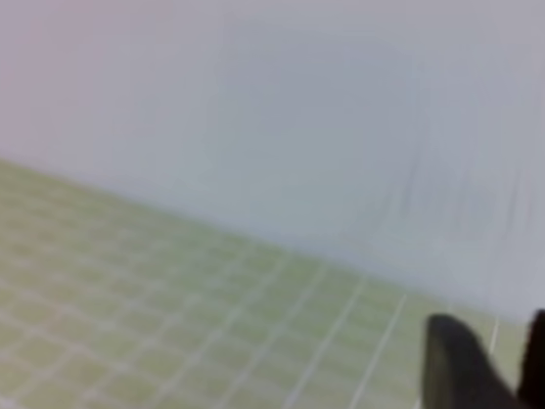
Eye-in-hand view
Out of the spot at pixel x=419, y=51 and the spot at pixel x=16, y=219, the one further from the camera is the spot at pixel x=16, y=219.
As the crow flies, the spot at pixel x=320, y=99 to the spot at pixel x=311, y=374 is 11.6 inches.
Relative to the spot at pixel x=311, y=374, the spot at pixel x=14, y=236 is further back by 6.6 inches.
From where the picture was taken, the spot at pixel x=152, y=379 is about 19.5 inches away.
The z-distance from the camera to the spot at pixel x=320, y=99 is 25.8 inches.
